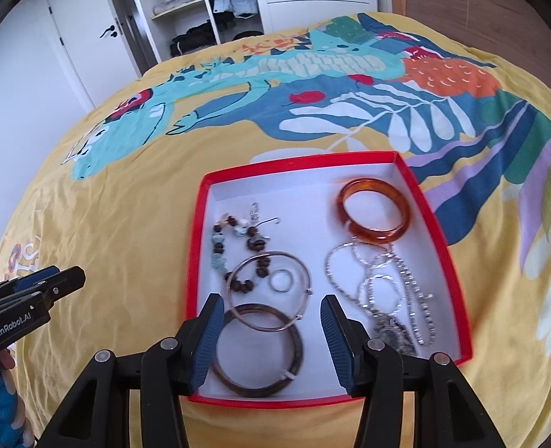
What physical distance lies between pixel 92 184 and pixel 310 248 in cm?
41.5

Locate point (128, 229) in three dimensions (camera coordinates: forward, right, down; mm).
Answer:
(260, -191, 5)

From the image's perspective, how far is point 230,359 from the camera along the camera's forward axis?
0.159 metres

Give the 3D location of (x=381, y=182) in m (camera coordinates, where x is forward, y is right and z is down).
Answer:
(0.223, 0.110, -0.045)

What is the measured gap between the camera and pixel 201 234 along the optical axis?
0.203m

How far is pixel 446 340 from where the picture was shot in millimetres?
129

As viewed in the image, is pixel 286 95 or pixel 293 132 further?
pixel 286 95

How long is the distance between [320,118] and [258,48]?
24.84 inches

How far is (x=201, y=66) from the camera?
63.5cm

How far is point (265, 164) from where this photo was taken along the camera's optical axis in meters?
0.223

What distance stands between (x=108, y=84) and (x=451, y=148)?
228.6 centimetres

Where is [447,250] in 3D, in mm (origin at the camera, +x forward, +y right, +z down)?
(147, 135, 18)

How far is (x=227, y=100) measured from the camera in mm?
402

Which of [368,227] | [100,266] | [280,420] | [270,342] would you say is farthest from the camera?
[100,266]

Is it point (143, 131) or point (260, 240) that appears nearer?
point (260, 240)

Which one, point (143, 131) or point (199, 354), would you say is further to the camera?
point (143, 131)

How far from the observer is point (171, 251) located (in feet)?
0.739

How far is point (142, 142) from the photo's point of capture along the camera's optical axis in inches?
15.23

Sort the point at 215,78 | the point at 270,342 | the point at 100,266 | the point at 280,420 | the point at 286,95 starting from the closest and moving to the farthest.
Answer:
1. the point at 280,420
2. the point at 270,342
3. the point at 100,266
4. the point at 286,95
5. the point at 215,78

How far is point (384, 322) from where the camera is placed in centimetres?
15.5

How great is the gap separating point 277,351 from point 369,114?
327 mm

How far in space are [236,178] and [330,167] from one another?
0.096 m

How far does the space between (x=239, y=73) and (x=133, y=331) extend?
0.597 m
